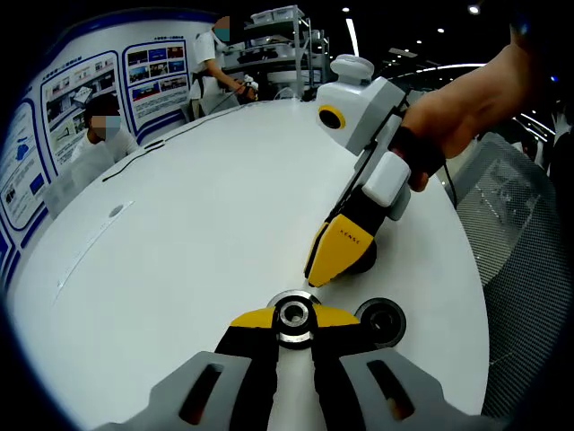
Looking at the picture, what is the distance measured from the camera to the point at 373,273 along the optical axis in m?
0.159

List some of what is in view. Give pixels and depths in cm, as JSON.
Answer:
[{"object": "metal wheel", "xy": [295, 316], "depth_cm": 12.7}]

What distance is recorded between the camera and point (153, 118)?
151.0cm

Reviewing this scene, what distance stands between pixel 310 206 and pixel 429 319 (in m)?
0.185

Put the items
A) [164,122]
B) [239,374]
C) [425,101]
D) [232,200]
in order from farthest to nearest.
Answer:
[164,122], [232,200], [425,101], [239,374]

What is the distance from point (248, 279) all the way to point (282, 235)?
0.061 metres

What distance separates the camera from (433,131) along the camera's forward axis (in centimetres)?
11.5

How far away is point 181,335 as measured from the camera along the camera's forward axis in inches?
4.63

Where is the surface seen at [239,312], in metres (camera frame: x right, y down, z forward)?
(-0.042, 0.075, 0.138)

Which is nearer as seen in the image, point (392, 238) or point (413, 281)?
point (413, 281)

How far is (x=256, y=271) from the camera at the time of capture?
16.9cm

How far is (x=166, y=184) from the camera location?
317 mm

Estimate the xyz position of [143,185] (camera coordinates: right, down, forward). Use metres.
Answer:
(-0.336, -0.079, 0.332)

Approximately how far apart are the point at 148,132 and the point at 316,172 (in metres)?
2.228

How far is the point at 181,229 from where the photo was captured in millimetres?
217

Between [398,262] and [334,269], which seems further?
[398,262]

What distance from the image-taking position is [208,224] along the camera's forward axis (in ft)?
0.725

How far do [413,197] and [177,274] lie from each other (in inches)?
12.93
